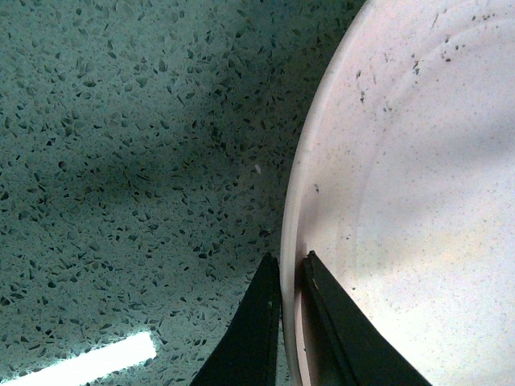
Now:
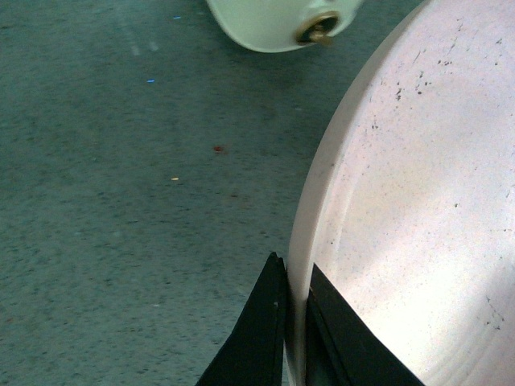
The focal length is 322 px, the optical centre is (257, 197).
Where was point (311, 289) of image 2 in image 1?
on the gripper
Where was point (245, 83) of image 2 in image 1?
out of view
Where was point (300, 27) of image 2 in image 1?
out of view
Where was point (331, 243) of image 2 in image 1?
moved
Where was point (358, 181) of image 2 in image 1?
moved
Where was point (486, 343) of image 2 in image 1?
out of view
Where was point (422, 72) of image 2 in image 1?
moved
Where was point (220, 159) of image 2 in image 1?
out of view
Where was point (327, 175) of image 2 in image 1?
moved
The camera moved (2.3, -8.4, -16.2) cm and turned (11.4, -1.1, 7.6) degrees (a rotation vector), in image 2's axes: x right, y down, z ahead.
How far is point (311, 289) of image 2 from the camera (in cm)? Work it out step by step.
In image 1: it moves with the camera, so can't triangulate
Estimated depth ≈ 8.0 cm
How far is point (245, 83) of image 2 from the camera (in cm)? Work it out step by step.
In image 1: out of view, so can't triangulate
Estimated depth ≈ 29.2 cm
